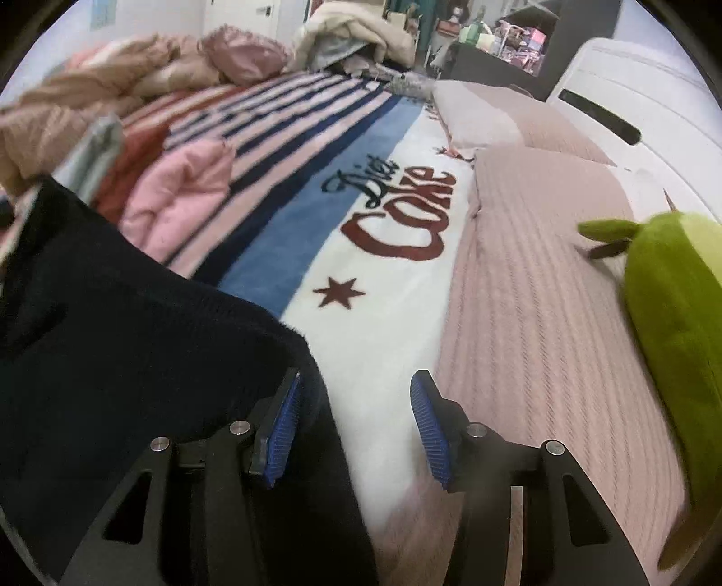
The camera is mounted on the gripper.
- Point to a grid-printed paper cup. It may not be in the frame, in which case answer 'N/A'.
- N/A
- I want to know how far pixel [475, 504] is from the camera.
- 4.8 cm
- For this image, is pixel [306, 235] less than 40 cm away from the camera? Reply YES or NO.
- YES
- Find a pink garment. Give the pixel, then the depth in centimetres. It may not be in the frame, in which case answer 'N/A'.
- [180, 199], 23.9 cm
